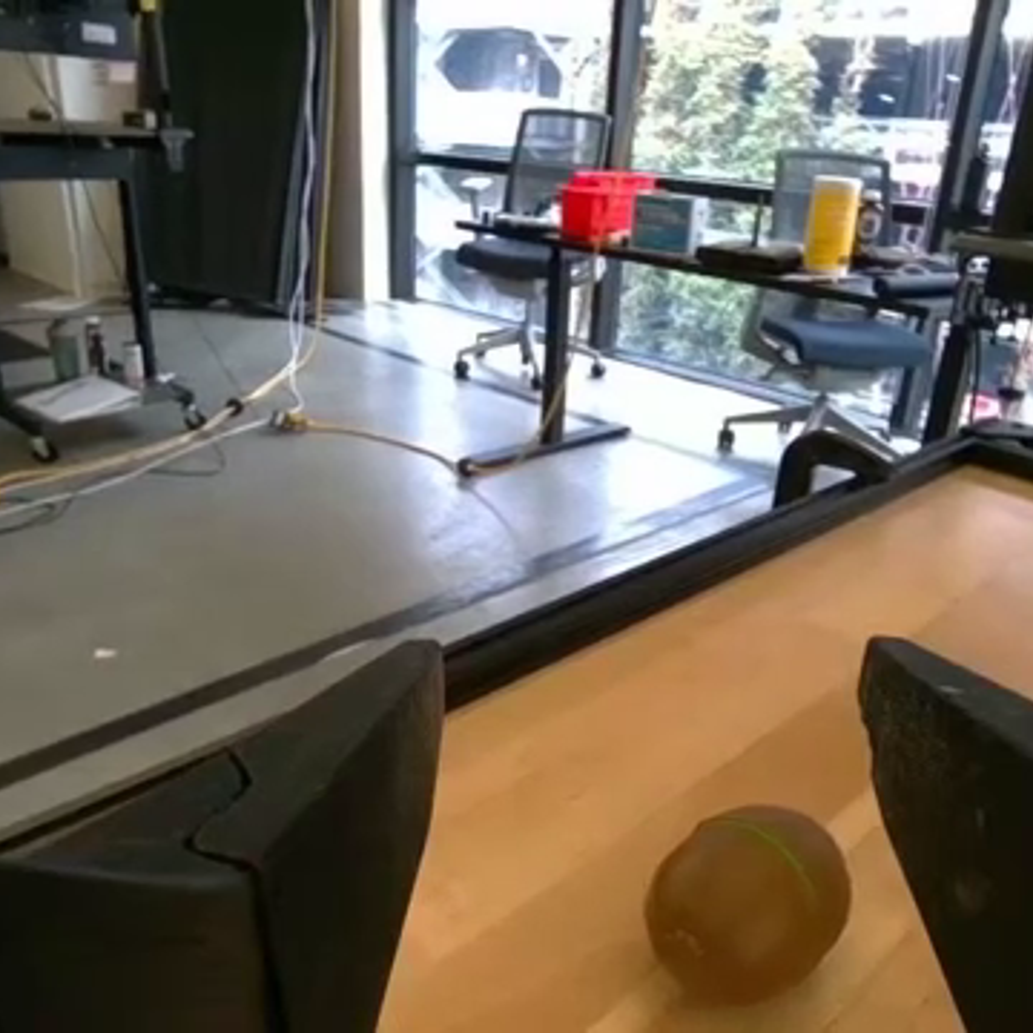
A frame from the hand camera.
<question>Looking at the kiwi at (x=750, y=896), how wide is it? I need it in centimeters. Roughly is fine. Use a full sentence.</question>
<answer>The kiwi at (x=750, y=896) has a width of 6 cm.</answer>
